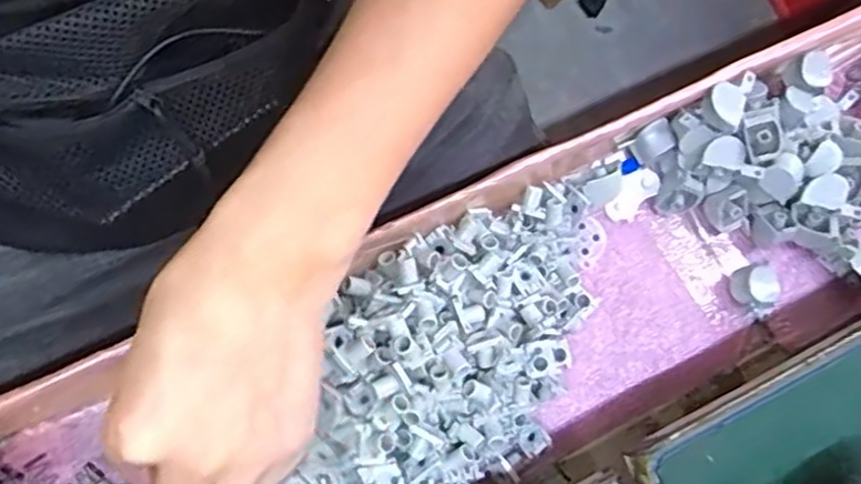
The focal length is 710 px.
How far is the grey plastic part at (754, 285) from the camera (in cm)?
42.9
